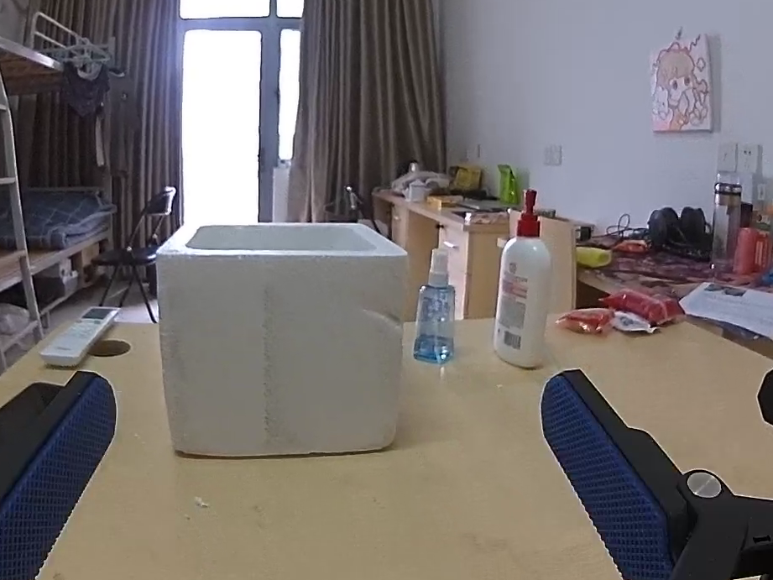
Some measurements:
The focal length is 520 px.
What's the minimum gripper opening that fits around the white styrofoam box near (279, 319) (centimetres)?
17.3 cm
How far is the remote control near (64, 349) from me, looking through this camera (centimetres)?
51.1 cm
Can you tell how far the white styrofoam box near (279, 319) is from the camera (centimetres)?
35.4 cm
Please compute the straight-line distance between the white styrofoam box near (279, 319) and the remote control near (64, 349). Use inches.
12.3 in
